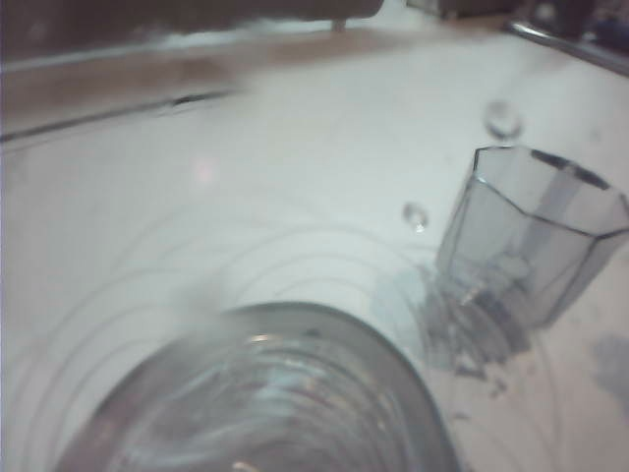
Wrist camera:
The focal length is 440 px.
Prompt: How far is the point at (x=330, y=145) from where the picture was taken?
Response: Around 42.8 cm.

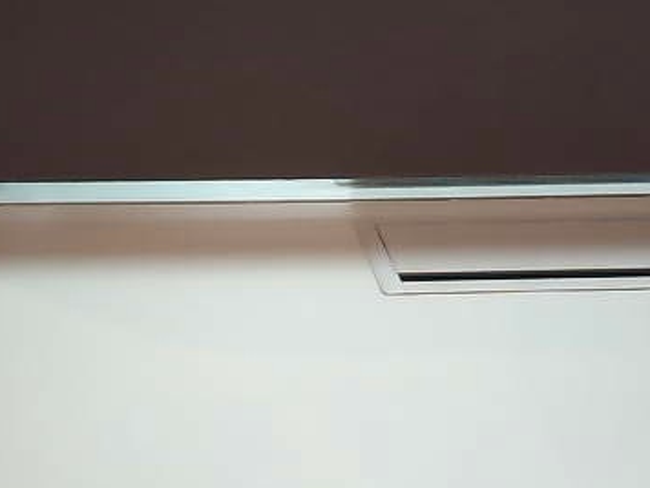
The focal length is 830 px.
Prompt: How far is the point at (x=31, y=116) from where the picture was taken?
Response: Around 57.1 cm.

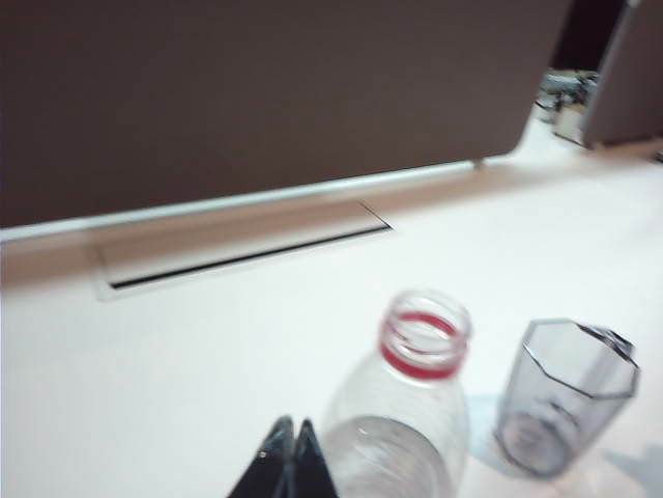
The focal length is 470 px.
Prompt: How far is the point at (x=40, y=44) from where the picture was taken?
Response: Around 44.5 cm.

